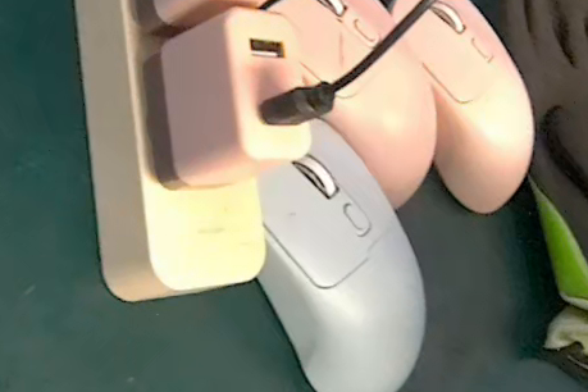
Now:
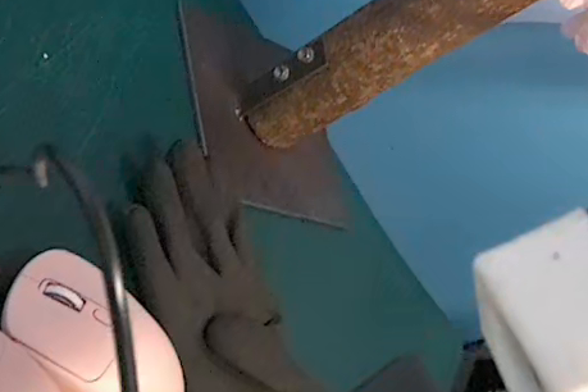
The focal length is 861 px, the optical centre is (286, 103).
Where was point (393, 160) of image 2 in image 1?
out of view
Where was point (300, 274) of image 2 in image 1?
out of view
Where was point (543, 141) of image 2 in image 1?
out of view
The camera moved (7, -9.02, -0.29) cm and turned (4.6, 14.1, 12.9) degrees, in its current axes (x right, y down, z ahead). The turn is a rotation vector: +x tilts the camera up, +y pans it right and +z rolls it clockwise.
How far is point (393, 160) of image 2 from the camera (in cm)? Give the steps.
Same point in image 1: out of view, so can't triangulate
Depth by eye: about 69.3 cm
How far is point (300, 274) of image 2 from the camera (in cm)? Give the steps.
Same point in image 1: out of view, so can't triangulate
Depth by eye: about 56.4 cm
